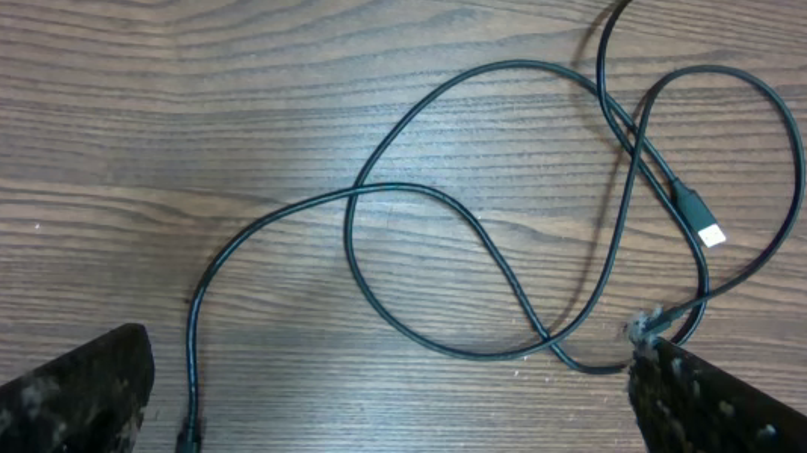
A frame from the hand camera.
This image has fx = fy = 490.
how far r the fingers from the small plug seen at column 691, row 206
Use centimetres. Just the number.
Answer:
27.9
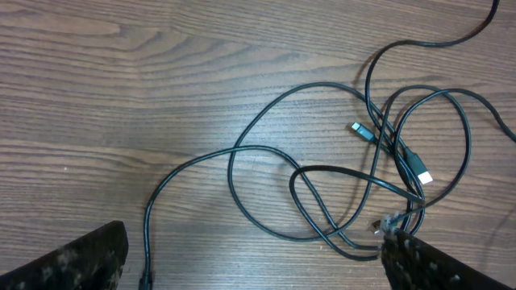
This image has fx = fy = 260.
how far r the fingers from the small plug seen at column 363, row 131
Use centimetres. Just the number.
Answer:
24.1
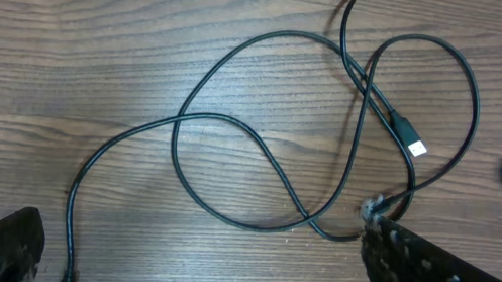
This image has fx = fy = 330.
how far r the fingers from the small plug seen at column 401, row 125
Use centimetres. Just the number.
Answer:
27.8
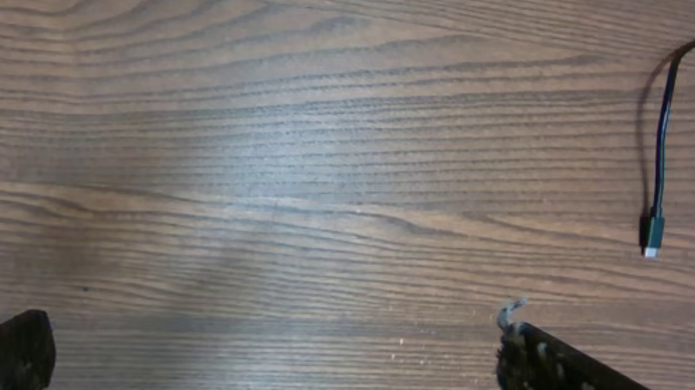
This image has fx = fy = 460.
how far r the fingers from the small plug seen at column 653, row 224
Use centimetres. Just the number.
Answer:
35.1
